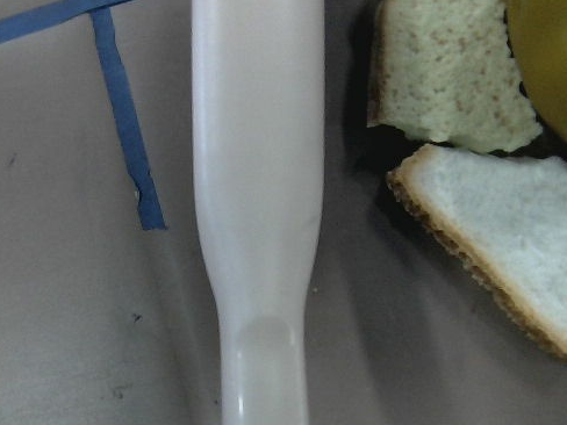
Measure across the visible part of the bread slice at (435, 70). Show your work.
Actual size ~ 5.4 cm
Endpoints: (372, 70), (517, 70)
Size in pixels = 517 - 372 = 145 px
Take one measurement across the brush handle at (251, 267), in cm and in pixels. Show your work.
Actual size ~ 2.8 cm
Endpoints: (207, 267), (310, 267)
Size in pixels = 310 - 207 = 103 px
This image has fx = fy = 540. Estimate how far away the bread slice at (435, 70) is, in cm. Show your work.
Depth = focal length * actual size / size in pixels = 540 * 5.4 / 145 = 20.1 cm
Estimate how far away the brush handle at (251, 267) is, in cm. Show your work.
Depth = focal length * actual size / size in pixels = 540 * 2.8 / 103 = 14.7 cm
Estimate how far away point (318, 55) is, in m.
0.15
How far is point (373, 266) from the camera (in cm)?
23.5
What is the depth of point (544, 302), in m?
0.21
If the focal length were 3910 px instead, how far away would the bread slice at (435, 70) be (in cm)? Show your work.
Depth = focal length * actual size / size in pixels = 3910 * 5.4 / 145 = 145.6 cm
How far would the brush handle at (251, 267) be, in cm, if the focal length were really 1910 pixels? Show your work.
Depth = focal length * actual size / size in pixels = 1910 * 2.8 / 103 = 51.9 cm
